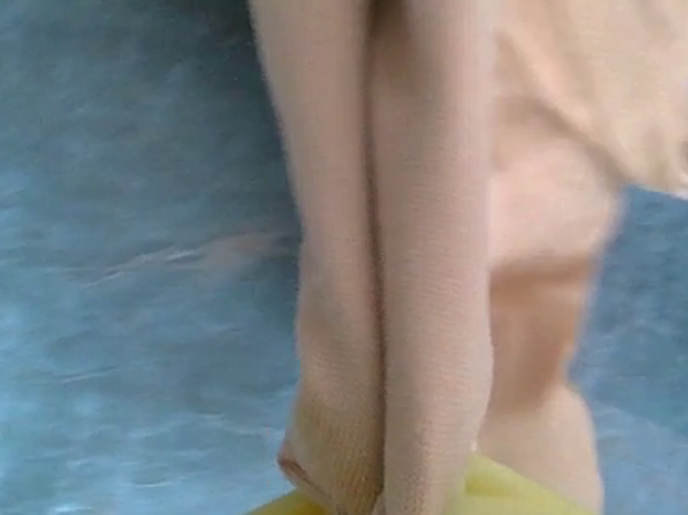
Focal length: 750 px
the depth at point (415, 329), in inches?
3.1
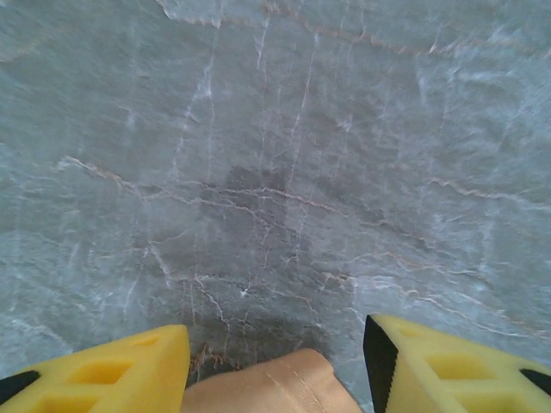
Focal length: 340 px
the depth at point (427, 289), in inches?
4.8
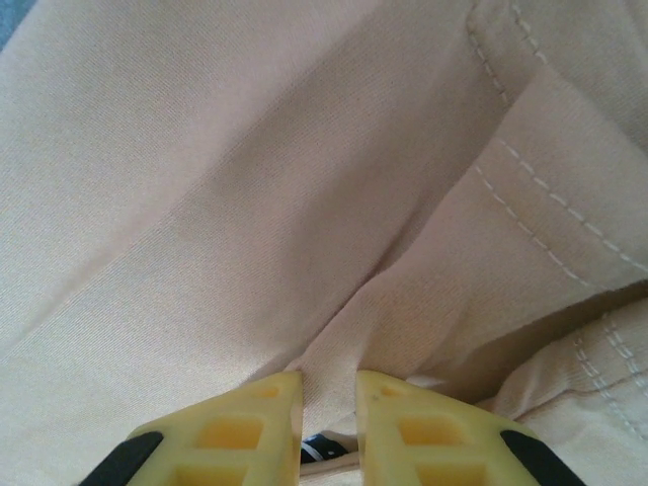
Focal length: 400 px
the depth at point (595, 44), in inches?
2.4
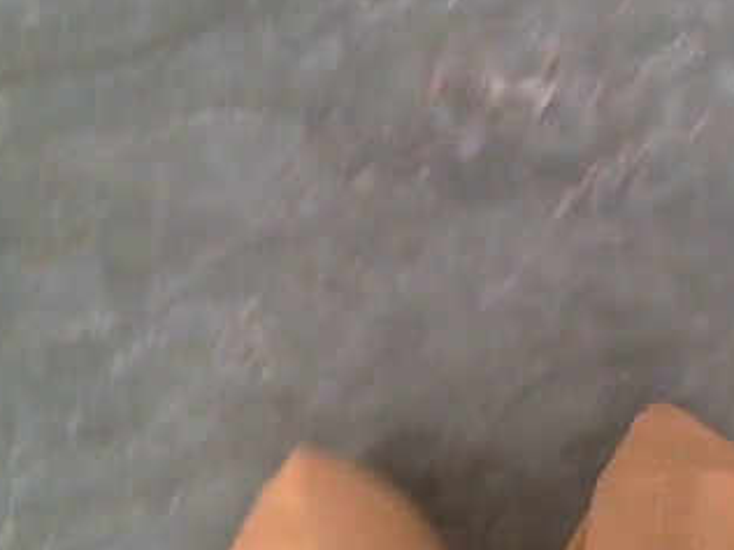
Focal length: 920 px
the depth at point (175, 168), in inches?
11.5
